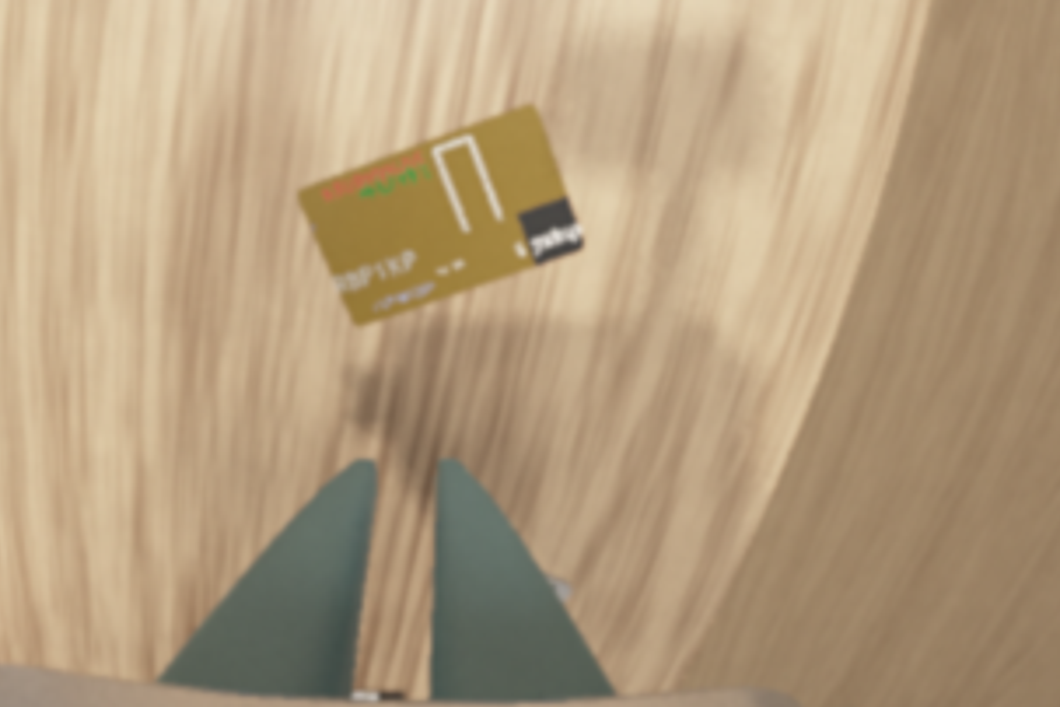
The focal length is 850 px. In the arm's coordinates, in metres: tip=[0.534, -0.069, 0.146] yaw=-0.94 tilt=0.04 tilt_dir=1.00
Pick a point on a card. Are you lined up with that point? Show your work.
Card: at (442, 215)
Spot straight below the gripper: (432, 255)
Gap right in the picture ≈ 0.004 m
Gap up in the picture ≈ 0.014 m
Picture right, in the arm's axes = (cos(yaw), sin(yaw)) = (cos(-0.94), sin(-0.94)) = (0.590, -0.808)
Picture up, in the arm's axes = (-sin(yaw), cos(yaw)) = (0.808, 0.590)
Move = gap right × picture right + gap up × picture up = 0.004 × (0.590, -0.808) + 0.014 × (0.808, 0.590) = (0.014, 0.005) m
Goal = tip + move = (0.534, -0.069) + (0.014, 0.005) = (0.548, -0.064) m
Distance to move = √(0.014² + 0.005²) = 0.015 m
Lined up (within 0.02 m)? 0.015 < 0.02, so yes
